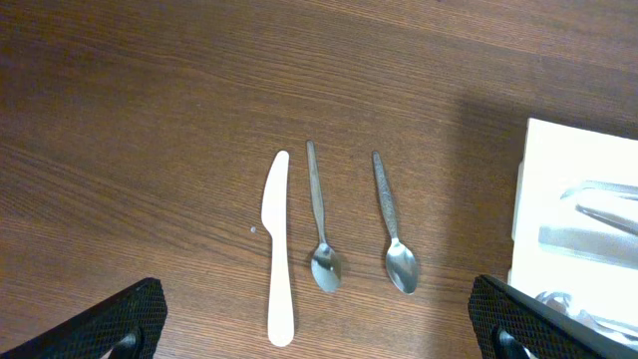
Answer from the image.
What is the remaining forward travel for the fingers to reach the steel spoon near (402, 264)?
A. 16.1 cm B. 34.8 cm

A

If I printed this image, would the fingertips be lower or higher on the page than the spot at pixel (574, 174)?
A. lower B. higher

A

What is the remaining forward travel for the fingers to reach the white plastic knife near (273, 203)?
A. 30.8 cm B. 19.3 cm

B

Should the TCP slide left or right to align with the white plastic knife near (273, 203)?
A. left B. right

A

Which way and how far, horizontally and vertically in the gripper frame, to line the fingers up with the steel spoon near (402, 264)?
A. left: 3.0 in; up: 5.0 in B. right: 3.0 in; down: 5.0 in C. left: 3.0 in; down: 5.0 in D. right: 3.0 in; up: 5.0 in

B

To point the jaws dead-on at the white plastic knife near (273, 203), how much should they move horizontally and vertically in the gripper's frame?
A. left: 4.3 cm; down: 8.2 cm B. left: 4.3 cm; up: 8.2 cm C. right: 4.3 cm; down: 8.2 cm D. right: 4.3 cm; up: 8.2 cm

A

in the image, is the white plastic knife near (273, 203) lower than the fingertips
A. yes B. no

B

